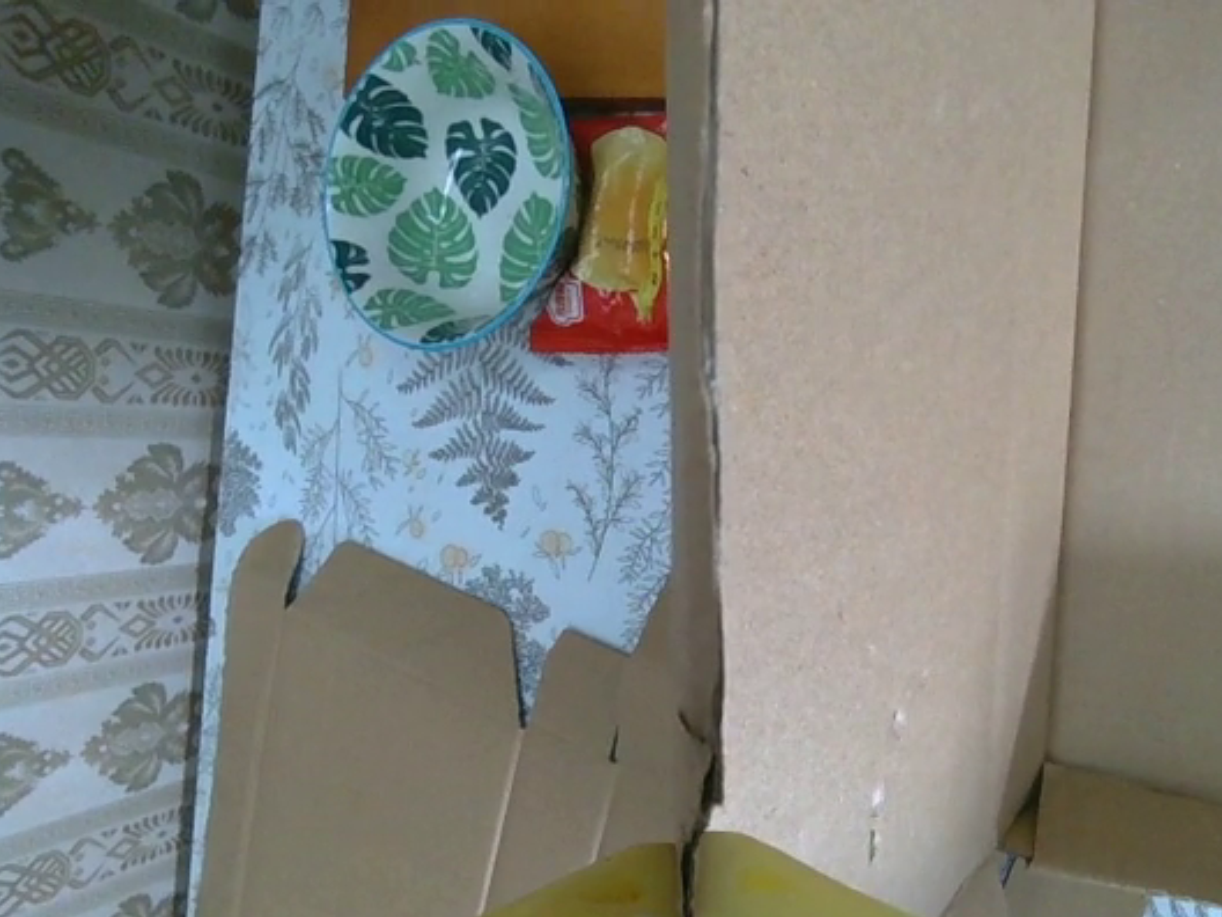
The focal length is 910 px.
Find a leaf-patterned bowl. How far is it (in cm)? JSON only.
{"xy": [447, 174], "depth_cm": 39.2}
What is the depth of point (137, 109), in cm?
43.4
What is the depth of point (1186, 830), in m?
0.272
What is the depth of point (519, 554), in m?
0.413
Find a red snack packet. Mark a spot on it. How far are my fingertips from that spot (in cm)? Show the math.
Where the fingertips would meet: at (691, 887), depth: about 9.4 cm
Red snack packet: at (607, 302), depth: about 35.2 cm
Ahead = object depth - fingertip depth = 35.2 - 9.4 = 25.8 cm
Right of the fingertips: about -2.8 cm
Down from the fingertips: about -13.4 cm
Total distance = sqrt(ahead^2 + right^2 + down^2) = sqrt(25.8^2 + (-2.8)^2 + (-13.4)^2) = 29.2 cm
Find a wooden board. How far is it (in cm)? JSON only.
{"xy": [602, 47], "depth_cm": 34.7}
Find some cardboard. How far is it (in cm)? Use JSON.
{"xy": [385, 809], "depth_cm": 46.4}
